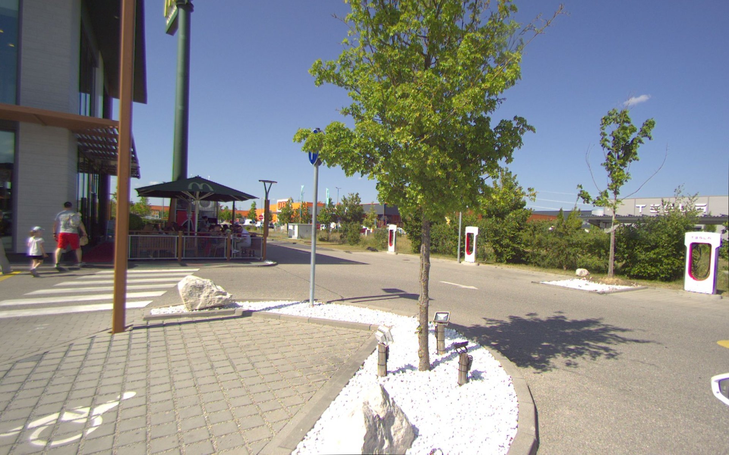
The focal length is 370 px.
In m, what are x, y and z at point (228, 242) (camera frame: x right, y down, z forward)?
(-5.37, 0.43, 14.48)

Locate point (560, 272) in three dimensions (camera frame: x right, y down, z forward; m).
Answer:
(7.59, 1.58, 14.68)

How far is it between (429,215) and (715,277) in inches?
596

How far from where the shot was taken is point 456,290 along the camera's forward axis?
358 inches

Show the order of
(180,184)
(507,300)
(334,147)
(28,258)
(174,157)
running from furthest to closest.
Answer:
1. (174,157)
2. (180,184)
3. (28,258)
4. (507,300)
5. (334,147)

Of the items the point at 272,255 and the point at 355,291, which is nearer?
the point at 355,291

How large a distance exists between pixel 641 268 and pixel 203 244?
16.9 meters

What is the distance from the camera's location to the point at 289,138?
3.78 m

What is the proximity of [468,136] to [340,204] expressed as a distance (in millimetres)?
40783

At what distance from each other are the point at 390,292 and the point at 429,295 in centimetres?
85

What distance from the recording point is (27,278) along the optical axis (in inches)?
332

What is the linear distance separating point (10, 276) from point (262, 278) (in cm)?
565

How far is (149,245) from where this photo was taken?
40.9 ft

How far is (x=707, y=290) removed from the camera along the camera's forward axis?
1068 centimetres

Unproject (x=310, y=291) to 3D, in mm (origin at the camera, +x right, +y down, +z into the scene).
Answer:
(-1184, 1221, 7709)

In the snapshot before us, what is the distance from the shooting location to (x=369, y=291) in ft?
26.8

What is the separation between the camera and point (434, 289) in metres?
9.00

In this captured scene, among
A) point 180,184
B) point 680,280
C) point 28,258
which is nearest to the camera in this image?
point 28,258

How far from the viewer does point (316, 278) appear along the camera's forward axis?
9.76 metres

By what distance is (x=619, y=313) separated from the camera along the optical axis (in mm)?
7388

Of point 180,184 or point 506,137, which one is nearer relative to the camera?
point 506,137

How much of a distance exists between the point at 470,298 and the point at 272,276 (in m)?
5.20

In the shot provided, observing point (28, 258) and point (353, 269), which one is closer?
point (28, 258)
